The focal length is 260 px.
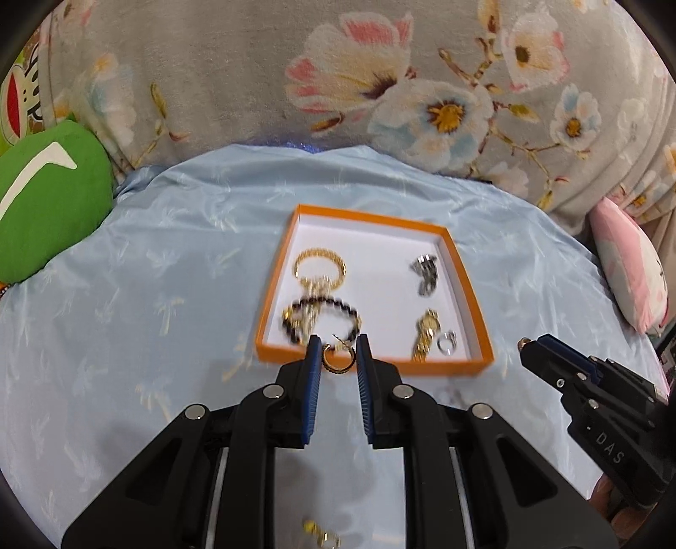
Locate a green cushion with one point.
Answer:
[46,198]

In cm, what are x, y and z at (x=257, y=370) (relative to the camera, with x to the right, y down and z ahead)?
(-6.6, 7.9, 19.8)

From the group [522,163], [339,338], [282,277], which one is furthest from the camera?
[522,163]

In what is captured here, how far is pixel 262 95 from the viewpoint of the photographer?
0.316 meters

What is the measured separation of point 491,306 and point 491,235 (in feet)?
0.463

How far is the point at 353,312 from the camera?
242 mm

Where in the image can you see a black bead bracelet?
[321, 315]

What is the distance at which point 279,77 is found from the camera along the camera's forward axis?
0.962ft

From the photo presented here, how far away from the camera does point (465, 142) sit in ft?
1.284

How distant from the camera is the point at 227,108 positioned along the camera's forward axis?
322 millimetres

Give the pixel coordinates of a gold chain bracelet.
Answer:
(320,266)

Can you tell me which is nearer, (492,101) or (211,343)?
(211,343)

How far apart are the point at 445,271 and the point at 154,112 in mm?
522

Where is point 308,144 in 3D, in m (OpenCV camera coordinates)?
(-0.049, -0.218, 0.397)

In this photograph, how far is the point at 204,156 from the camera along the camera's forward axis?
350 millimetres

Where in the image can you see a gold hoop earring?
[338, 362]

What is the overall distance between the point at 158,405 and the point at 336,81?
44.2cm

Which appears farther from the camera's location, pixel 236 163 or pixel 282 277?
pixel 236 163

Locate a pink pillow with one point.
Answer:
[629, 274]

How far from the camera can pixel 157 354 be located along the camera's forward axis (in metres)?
0.186

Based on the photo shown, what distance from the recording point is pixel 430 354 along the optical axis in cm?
23.0

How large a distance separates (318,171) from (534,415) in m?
0.405

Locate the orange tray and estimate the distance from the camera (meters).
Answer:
[464, 367], 0.199 meters
